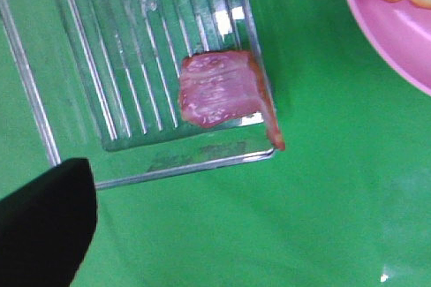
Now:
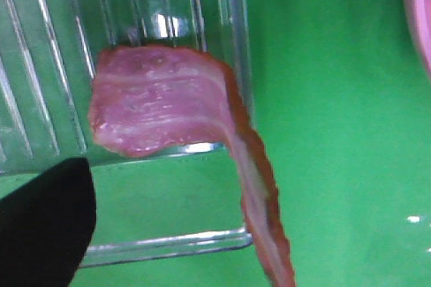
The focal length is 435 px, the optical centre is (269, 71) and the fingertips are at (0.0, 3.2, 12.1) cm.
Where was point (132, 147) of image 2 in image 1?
[205, 120]
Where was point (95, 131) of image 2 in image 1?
[183, 110]
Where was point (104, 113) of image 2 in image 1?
[187, 99]
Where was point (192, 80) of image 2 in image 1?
[235, 72]
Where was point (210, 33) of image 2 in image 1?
[243, 41]
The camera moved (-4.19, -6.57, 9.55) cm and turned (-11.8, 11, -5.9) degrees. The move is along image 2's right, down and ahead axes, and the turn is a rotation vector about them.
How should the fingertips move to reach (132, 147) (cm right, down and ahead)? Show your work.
Same point in image 1: (205, 120)
Lens distortion: small
Corrected for the turn = (205, 120) rotated by (11.8, -11, 5.9) degrees = (116, 18)
Parallax in y = 18 - 147 = -129 px
Pixels from centre = 18 - 71 = -53 px
Depth = (focal length * move down - pixels from centre * move ahead) / parallax = (435 * (-6.57) - (-53) * 9.55) / (-129) = (-2857.95 - (-506.15)) / (-129) = -2351.8 / (-129) = 18.2 cm
Right of the camera = (x - centre x) * depth / focal length = (132 - 269) * 18.2 / 435 = -5.7 cm
Down from the camera = (y - centre y) * depth / focal length = (147 - 71) * 18.2 / 435 = 3.2 cm
Offset = (right, down, depth) - fingertips = (-5.7, 3.2, 18.2) - (0.0, 3.2, 12.1) = (-5.7, 0.0, 6.1) cm
Between the fingers? no
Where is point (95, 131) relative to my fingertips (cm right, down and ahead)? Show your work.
Same point in image 1: (183, 110)
Lens distortion: small
Corrected for the turn = (183, 110) rotated by (11.8, -11, 5.9) degrees = (92, 5)
Parallax in y = 5 - 131 = -126 px
Pixels from centre = 5 - 71 = -66 px
Depth = (focal length * move down - pixels from centre * move ahead) / parallax = (435 * (-6.57) - (-66) * 9.55) / (-126) = (-2857.95 - (-630.3)) / (-126) = -2227.65 / (-126) = 17.7 cm
Right of the camera = (x - centre x) * depth / focal length = (95 - 269) * 17.7 / 435 = -7.1 cm
Down from the camera = (y - centre y) * depth / focal length = (131 - 71) * 17.7 / 435 = 2.4 cm
Offset = (right, down, depth) - fingertips = (-7.1, 2.4, 17.7) - (0.0, 3.2, 12.1) = (-7.1, -0.8, 5.6) cm
Between the fingers? no
